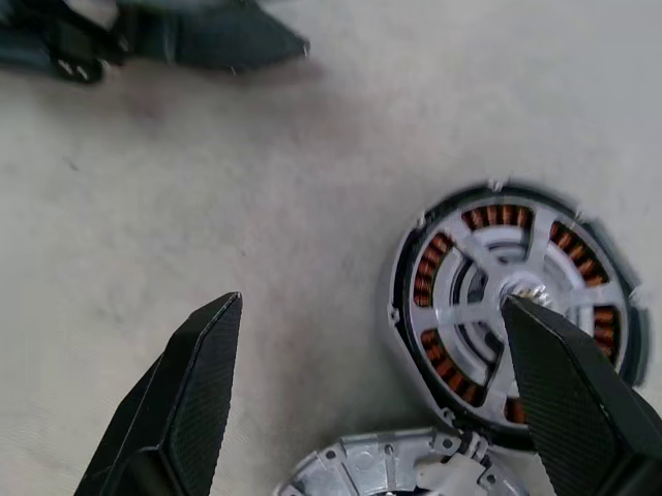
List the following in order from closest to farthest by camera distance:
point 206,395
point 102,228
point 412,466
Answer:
1. point 206,395
2. point 412,466
3. point 102,228

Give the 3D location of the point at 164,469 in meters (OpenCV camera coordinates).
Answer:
(-0.024, 0.034, 0.061)

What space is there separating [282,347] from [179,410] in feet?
0.276

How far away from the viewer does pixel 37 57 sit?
5.80 inches

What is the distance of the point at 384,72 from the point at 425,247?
0.095 m

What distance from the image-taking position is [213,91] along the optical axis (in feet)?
0.581

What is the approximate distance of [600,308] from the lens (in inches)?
5.29

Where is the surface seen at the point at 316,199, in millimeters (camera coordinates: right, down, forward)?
(-4, -19, 168)

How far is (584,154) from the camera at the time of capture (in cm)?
19.0

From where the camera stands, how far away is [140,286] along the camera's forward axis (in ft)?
0.489

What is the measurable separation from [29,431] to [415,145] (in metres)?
0.179

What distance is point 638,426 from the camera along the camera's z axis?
0.062 metres

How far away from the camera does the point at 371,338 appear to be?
0.501 ft

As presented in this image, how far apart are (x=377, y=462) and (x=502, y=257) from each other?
0.080 metres

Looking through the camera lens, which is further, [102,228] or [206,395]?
[102,228]

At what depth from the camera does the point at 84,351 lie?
140 millimetres

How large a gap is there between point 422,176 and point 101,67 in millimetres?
139

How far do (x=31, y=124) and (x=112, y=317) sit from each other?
87 mm

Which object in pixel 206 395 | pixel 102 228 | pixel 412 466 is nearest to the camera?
pixel 206 395

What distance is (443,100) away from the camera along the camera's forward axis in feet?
0.624

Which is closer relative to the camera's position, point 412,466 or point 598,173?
point 412,466

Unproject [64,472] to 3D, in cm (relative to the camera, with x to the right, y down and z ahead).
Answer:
(-8.3, 7.2, 12.9)
